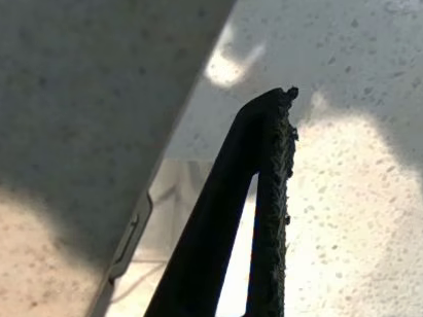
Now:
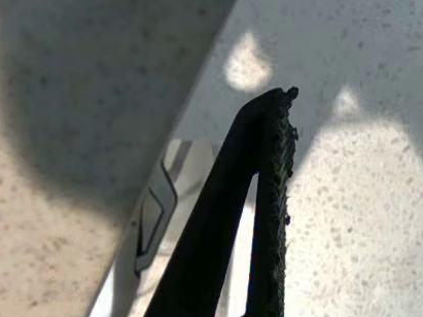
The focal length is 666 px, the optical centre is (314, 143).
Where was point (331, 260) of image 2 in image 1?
[317, 276]
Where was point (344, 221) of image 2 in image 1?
[329, 238]
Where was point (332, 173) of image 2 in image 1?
[319, 192]
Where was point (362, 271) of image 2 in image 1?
[346, 286]
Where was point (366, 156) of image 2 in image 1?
[352, 176]
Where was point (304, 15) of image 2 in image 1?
[294, 41]
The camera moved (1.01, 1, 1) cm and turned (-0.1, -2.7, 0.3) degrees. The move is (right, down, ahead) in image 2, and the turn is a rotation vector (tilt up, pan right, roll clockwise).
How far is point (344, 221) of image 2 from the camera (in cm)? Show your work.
In image 1: (329, 238)
Lens distortion: small
Without the rotation = (329, 238) rotated by (0.1, 2.7, -0.3) degrees = (361, 237)
Parallax in x = 361 - 344 = 17 px
Pixels from centre = 361 - 314 = 47 px
Depth = (focal length * move right - pixels from centre * move ahead) / parallax = (666 * 1.01 - 47 * 1) / 17 = (672.66 - 47) / 17 = 625.66 / 17 = 36.8 cm
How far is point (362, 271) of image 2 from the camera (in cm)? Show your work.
In image 1: (346, 286)
Lens distortion: small
Without the rotation = (346, 286) rotated by (0.1, 2.7, -0.3) degrees = (378, 285)
Parallax in x = 378 - 362 = 16 px
Pixels from centre = 378 - 314 = 64 px
Depth = (focal length * move right - pixels from centre * move ahead) / parallax = (666 * 1.01 - 64 * 1) / 16 = (672.66 - 64) / 16 = 608.66 / 16 = 38.0 cm
